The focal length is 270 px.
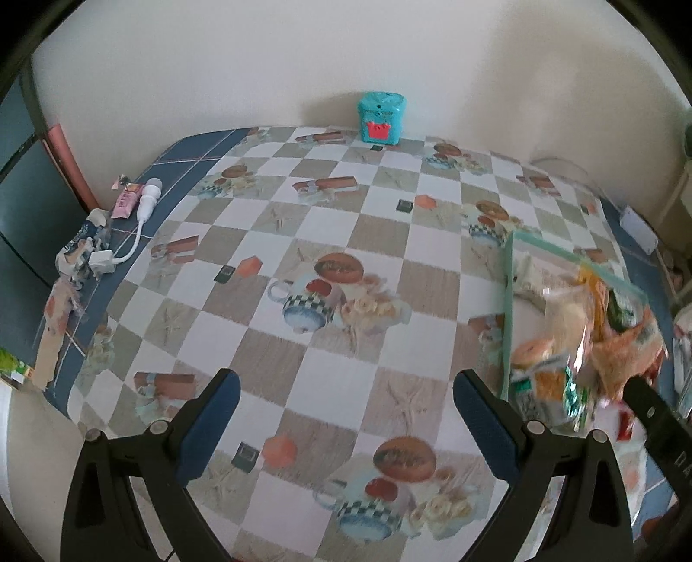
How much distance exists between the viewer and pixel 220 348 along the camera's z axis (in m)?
0.24

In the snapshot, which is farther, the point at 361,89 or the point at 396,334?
the point at 361,89

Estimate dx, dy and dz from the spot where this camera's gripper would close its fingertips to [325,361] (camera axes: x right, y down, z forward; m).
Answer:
(-0.017, 0.023, 0.104)

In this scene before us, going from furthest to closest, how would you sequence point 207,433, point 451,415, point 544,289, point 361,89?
point 361,89
point 544,289
point 451,415
point 207,433

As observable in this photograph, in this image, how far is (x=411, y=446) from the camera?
191mm

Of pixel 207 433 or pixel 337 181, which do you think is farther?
pixel 337 181

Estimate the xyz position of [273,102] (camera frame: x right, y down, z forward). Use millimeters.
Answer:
(-159, -433, 457)

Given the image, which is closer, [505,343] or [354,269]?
[505,343]

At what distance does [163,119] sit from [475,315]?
0.90 m

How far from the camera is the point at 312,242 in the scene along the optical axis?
0.31 m

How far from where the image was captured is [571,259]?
0.839 feet

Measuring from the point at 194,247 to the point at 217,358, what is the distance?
17.3cm

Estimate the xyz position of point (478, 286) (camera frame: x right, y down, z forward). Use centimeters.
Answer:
(14.7, -1.2, 26.6)

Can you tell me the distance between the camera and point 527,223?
1.036 feet

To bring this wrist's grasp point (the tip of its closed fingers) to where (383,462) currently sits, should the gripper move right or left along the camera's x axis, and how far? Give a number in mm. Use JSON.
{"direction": "right", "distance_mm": 32}

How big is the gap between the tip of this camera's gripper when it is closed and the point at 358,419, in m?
0.10

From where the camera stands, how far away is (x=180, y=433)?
0.06 meters

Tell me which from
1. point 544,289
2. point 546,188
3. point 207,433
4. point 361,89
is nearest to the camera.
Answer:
point 207,433

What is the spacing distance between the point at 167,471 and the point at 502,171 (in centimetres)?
55.1

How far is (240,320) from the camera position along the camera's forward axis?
25.9 centimetres

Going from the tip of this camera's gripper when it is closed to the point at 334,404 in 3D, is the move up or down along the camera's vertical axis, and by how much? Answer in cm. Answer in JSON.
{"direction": "down", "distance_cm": 5.6}

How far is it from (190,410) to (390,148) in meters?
0.48

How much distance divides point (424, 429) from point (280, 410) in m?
0.12

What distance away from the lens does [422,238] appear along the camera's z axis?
0.30 meters

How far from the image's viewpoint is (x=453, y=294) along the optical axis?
263 mm

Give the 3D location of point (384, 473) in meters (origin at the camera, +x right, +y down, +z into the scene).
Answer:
(0.032, 0.142, 0.180)

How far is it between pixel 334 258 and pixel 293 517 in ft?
0.86
